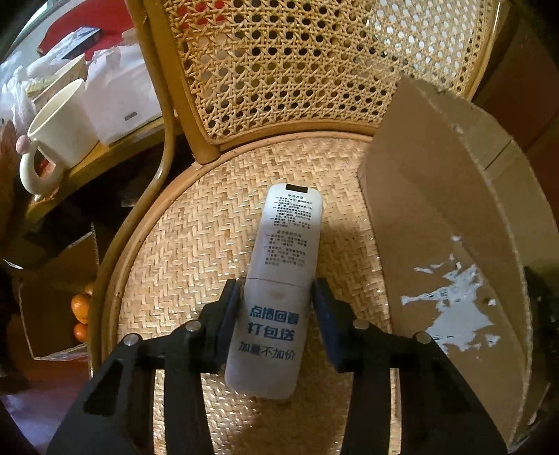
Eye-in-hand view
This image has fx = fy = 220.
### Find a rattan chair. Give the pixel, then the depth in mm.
column 196, row 252, 150 millimetres

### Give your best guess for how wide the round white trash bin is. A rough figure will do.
No round white trash bin in view, so I can't say.

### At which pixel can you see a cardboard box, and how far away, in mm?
column 436, row 245, 94 millimetres

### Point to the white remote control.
column 279, row 290

